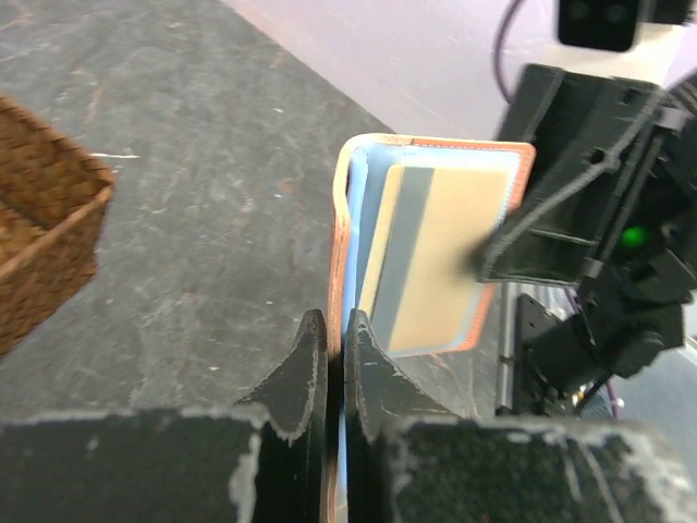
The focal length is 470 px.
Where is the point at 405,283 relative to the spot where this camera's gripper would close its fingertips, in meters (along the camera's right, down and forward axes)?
(0.026, -0.010, 0.043)

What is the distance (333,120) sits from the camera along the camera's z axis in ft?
1.921

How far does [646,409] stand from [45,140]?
0.646 metres

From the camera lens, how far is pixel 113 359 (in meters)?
0.266

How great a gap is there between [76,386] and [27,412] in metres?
0.025

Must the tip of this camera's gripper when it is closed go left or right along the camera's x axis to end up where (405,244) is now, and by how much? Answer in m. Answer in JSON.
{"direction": "right", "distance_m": 0.025}

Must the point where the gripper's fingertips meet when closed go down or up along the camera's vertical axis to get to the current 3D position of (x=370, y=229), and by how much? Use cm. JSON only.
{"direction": "up", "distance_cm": 3.1}

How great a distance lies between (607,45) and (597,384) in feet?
1.004

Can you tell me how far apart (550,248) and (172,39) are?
462 mm

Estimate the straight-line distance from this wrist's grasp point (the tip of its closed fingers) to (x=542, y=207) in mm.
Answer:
108

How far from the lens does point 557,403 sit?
1.465 feet

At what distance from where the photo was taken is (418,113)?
66.9 cm

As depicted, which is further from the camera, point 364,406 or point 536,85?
point 536,85

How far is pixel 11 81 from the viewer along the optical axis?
13.74 inches

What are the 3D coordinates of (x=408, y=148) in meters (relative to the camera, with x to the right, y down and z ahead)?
(0.021, -0.040, 0.165)

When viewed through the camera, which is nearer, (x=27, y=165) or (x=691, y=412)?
(x=27, y=165)

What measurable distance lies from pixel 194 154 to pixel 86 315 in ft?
0.609

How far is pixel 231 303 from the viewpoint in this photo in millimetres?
333

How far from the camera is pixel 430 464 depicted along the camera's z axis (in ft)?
0.102

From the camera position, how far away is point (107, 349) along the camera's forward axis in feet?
0.878

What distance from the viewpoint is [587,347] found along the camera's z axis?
42.5 cm

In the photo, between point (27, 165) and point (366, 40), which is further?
point (366, 40)

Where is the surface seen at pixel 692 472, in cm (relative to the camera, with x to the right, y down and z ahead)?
(38.3, 23.5, 52.1)

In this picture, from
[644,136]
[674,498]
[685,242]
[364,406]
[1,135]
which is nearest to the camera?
[674,498]

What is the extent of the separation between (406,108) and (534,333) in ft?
1.172

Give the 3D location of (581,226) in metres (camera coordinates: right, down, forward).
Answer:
(0.114, -0.017, 0.230)

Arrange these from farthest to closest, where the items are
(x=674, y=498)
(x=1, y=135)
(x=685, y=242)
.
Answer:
(x=685, y=242), (x=1, y=135), (x=674, y=498)
